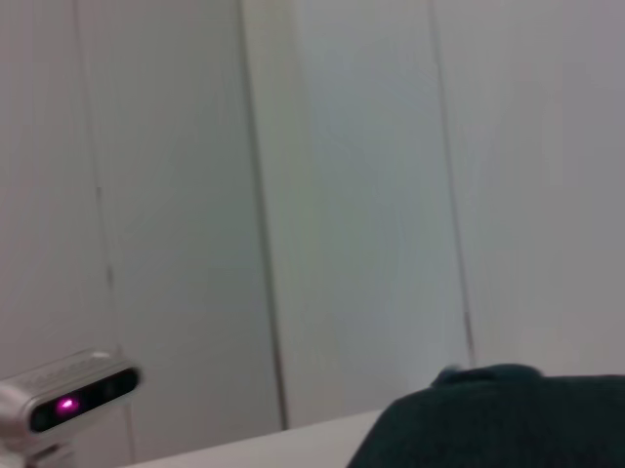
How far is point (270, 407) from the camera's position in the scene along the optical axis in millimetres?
1568

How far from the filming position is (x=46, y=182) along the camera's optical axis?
1.386 m

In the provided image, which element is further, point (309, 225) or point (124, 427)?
point (124, 427)

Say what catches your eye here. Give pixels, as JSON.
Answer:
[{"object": "bag", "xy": [508, 420]}]

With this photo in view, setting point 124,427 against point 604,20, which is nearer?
point 604,20

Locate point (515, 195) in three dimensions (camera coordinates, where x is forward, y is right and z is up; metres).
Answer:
(0.623, 0.205, 0.043)

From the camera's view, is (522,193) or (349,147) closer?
(522,193)

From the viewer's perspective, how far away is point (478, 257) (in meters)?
0.692

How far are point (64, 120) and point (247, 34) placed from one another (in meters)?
0.473

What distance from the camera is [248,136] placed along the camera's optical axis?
4.945 feet

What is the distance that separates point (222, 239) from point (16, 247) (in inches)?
18.52

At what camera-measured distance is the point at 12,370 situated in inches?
54.62

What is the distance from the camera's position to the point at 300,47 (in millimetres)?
1021

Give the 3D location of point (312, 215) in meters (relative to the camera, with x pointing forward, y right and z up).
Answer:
(1.176, -0.013, 0.042)

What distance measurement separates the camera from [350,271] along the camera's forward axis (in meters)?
1.001

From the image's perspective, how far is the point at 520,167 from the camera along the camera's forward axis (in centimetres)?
60.9

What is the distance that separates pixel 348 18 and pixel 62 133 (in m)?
0.825

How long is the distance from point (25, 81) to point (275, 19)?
0.598 meters
